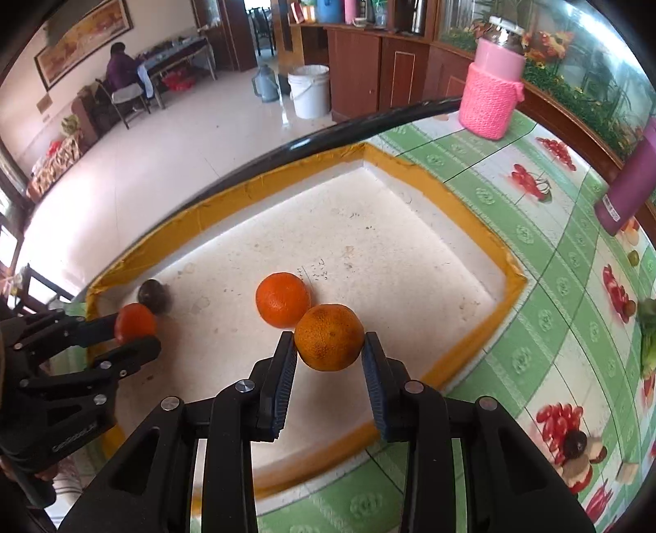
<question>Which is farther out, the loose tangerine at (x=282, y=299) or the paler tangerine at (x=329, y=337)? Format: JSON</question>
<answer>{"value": "loose tangerine"}</answer>
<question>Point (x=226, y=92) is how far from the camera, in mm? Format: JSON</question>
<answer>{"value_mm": 2090}</answer>
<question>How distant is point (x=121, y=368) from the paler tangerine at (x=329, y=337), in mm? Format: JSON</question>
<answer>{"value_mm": 125}</answer>
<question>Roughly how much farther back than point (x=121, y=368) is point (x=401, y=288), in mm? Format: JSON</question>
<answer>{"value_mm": 71}</answer>
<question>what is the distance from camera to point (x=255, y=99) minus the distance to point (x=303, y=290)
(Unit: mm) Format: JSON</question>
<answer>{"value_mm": 1733}</answer>
